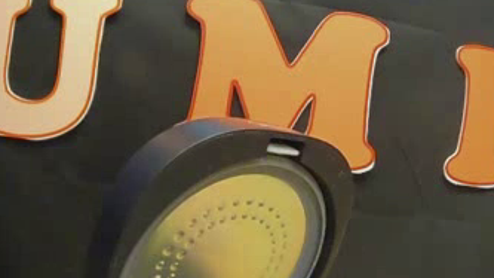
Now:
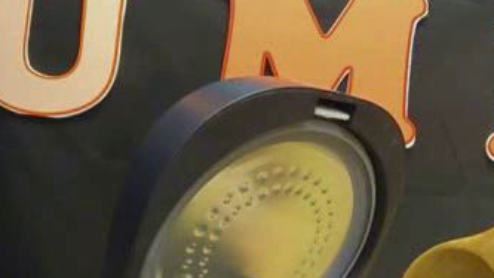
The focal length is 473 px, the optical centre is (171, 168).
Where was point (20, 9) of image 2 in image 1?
[1, 34]
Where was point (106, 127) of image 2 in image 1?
[81, 150]
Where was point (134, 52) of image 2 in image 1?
[109, 79]
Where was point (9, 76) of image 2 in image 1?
out of view
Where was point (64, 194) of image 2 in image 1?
[40, 212]
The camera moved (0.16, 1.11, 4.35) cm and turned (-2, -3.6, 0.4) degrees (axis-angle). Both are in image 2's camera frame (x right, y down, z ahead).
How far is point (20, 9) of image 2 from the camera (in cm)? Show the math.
Same point in image 1: (1, 34)
Lens distortion: too large to triangulate
Depth ≈ 72.7 cm
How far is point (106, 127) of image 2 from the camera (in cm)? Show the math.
Same point in image 1: (81, 150)
Lens distortion: too large to triangulate
Depth ≈ 73.8 cm
